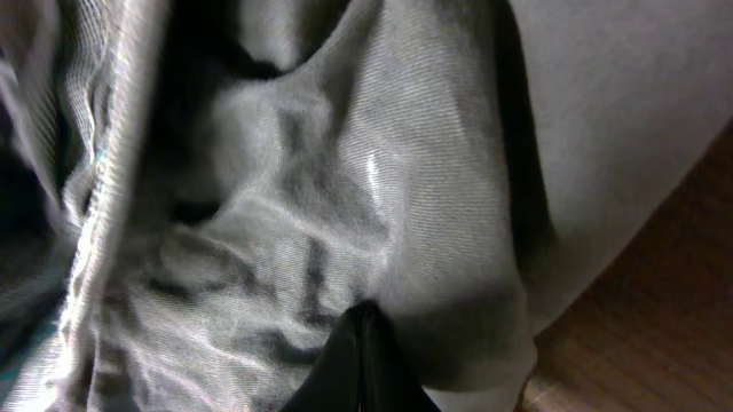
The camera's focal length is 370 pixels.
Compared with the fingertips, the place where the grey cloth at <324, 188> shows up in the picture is higher.
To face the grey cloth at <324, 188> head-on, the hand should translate 1 cm to the left and 4 cm up.
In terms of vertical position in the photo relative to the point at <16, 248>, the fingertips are further down.
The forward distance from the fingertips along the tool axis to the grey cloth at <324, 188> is 1 cm.
